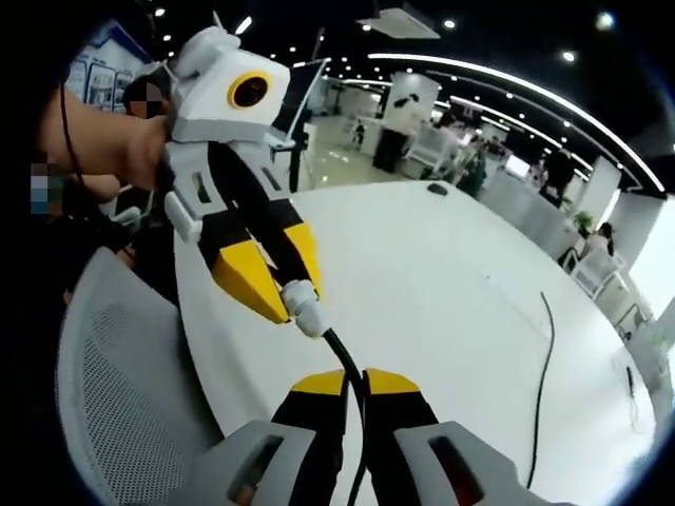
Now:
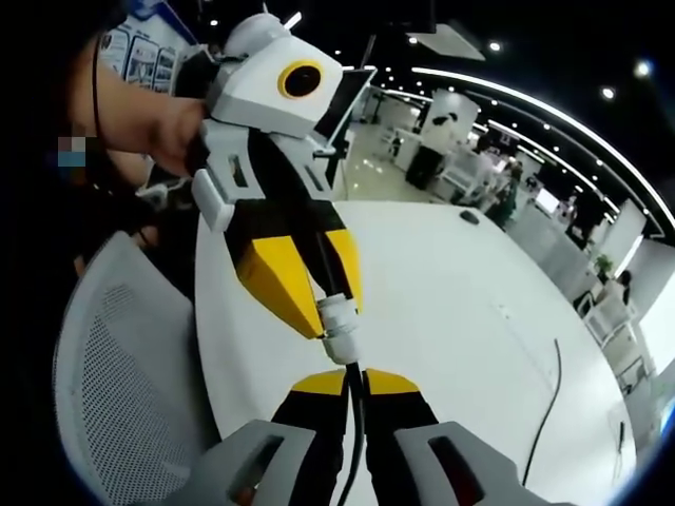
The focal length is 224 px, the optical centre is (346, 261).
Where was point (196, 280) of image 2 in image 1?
[178, 286]
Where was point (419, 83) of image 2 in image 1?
[376, 69]
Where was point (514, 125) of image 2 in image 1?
[476, 98]
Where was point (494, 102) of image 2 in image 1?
[453, 78]
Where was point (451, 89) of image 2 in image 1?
[410, 70]
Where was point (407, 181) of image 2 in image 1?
[375, 166]
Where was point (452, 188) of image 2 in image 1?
[421, 166]
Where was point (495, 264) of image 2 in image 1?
[468, 230]
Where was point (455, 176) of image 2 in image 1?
[421, 154]
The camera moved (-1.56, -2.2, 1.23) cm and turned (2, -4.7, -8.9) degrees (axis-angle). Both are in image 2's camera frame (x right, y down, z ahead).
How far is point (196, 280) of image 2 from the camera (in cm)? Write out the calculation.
Match in image 1: (178, 286)
Lens distortion: too large to triangulate
Estimated depth ≈ 30.8 cm
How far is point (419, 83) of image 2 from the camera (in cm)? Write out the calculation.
Match in image 1: (376, 69)
Lens distortion: too large to triangulate
Estimated depth ≈ 417.9 cm
